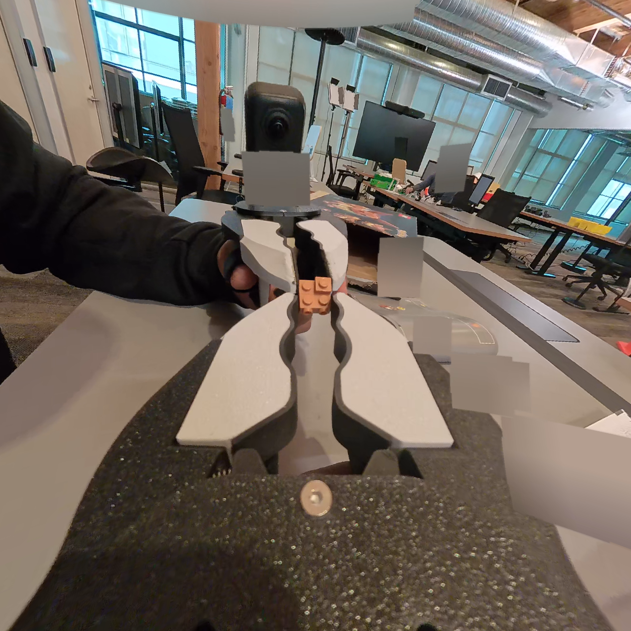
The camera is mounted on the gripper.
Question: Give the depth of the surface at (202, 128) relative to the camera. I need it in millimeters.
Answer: It's about 2389 mm away.

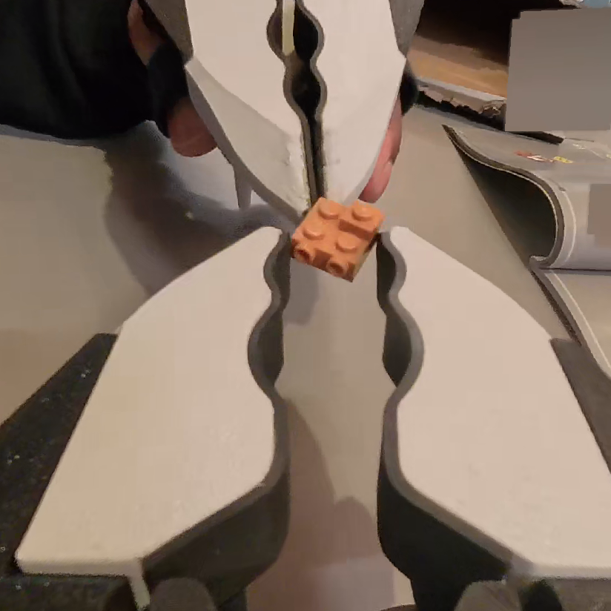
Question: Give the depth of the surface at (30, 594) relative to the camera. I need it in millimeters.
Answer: It's about 63 mm away.

